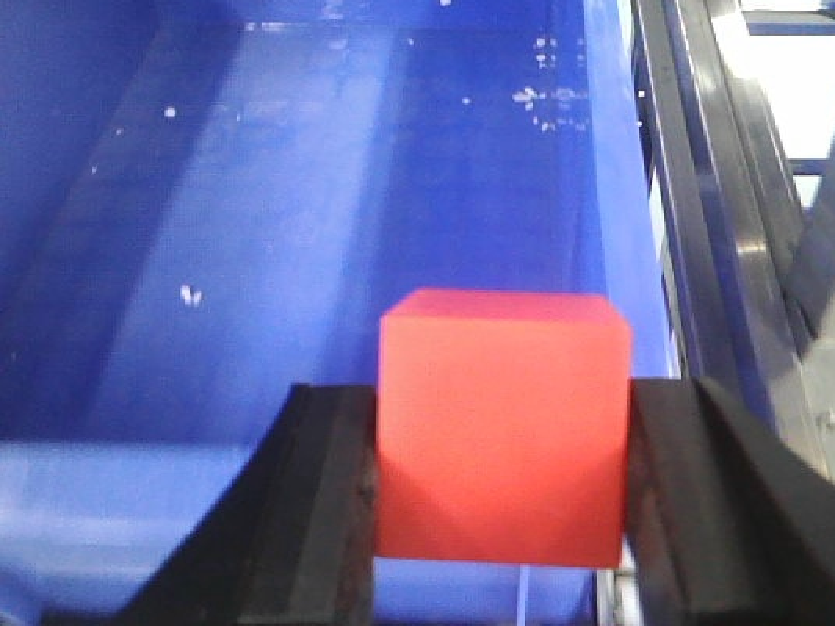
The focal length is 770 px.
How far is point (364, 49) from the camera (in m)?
0.61
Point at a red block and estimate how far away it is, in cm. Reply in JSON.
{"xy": [505, 384], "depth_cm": 10.1}
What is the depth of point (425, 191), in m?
0.51
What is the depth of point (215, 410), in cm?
40.2
